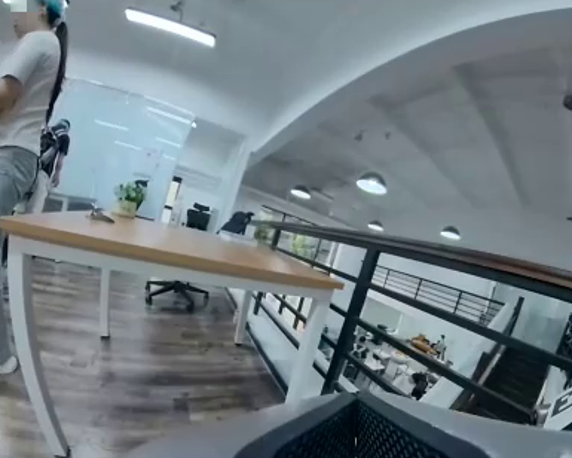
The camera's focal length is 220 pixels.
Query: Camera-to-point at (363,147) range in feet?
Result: 16.7 ft
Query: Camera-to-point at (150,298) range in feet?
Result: 6.5 ft
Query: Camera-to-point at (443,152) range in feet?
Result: 12.5 ft
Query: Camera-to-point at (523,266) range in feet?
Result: 1.3 ft
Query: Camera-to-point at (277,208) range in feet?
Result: 24.6 ft
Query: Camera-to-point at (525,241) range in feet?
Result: 11.9 ft
